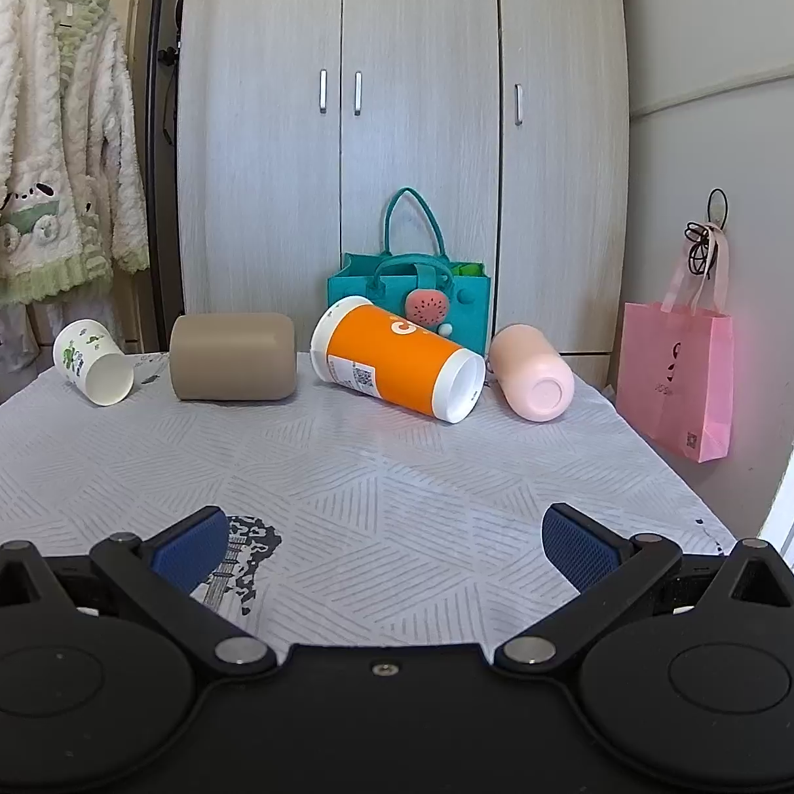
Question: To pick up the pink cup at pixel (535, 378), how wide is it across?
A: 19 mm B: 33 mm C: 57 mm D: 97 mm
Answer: C

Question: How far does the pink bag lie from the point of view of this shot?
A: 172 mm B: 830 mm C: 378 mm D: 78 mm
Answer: B

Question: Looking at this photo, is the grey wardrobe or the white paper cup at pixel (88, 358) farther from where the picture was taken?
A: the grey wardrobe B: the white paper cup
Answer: A

